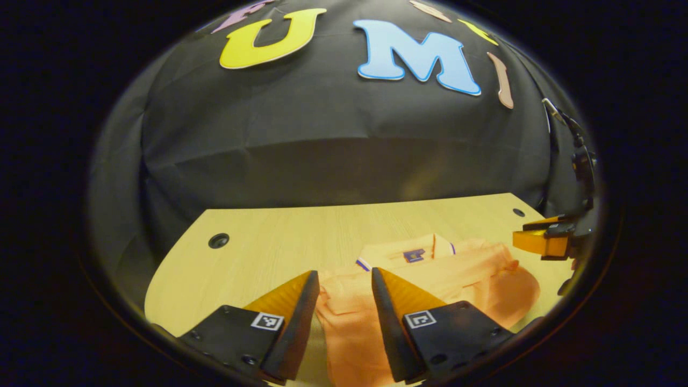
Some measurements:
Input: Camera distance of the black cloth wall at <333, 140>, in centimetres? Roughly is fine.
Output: Roughly 38 centimetres
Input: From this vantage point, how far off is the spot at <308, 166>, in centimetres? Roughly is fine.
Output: Roughly 41 centimetres
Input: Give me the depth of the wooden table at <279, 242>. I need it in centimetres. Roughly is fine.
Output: Roughly 32 centimetres
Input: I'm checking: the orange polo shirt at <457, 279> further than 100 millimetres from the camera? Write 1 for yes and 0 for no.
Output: 1
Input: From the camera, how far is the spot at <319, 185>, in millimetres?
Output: Roughly 436 millimetres
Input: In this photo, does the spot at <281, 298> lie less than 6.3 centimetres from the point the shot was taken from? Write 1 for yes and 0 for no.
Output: 0
